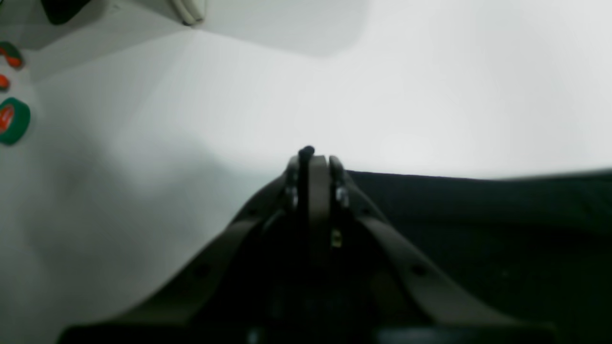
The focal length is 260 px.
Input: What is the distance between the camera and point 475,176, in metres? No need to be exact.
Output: 0.21
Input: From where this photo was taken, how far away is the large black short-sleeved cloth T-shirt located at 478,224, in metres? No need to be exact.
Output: 0.18
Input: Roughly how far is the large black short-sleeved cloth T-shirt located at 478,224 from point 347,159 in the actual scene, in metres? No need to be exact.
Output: 0.11
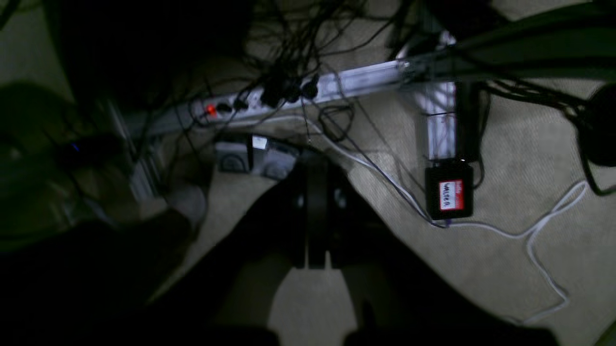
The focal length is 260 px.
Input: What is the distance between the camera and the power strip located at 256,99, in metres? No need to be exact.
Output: 0.59
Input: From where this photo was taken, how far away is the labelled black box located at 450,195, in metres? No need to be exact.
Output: 0.62
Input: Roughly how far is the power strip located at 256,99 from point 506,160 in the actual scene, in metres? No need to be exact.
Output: 0.67
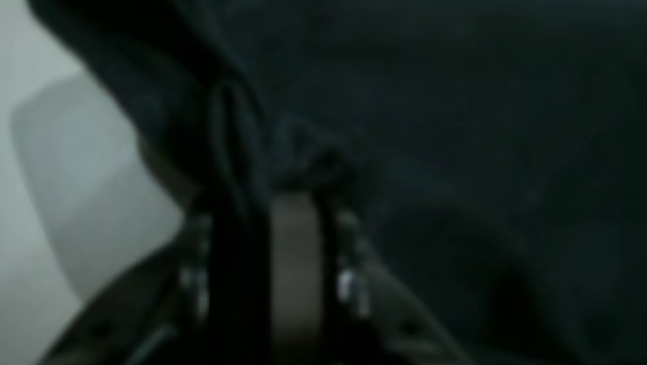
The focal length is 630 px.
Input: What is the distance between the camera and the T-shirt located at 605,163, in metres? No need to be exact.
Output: 0.17
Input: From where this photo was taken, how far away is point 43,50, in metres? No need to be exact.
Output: 0.19
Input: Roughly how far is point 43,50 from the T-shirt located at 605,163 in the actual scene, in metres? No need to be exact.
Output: 0.17
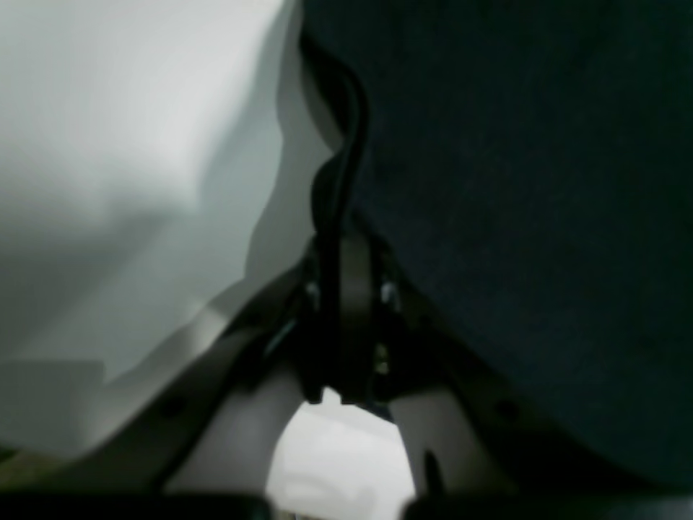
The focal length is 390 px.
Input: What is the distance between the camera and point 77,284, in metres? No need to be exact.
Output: 0.16
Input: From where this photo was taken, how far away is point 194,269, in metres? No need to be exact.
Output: 0.16
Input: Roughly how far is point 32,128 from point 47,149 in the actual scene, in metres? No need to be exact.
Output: 0.01
